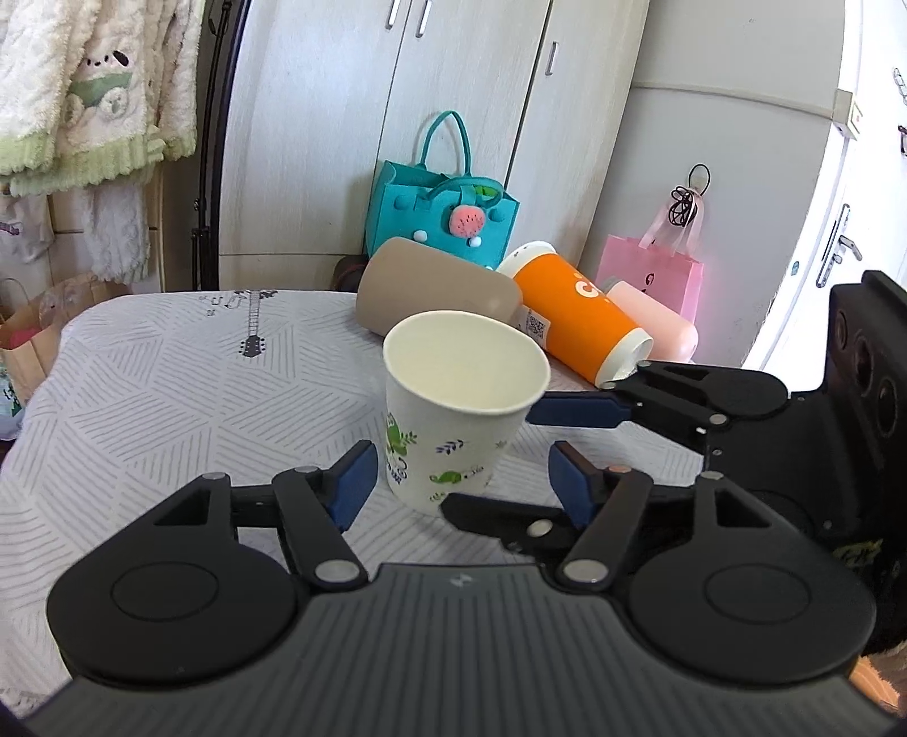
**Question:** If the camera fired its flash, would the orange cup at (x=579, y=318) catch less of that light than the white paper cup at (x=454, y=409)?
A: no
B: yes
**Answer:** B

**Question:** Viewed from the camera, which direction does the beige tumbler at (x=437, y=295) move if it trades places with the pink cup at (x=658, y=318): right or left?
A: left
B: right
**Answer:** B

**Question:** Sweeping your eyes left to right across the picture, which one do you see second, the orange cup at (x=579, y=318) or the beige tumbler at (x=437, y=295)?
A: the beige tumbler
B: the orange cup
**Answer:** B

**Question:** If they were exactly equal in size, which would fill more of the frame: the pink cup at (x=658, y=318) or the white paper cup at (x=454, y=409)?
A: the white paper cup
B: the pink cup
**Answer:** A

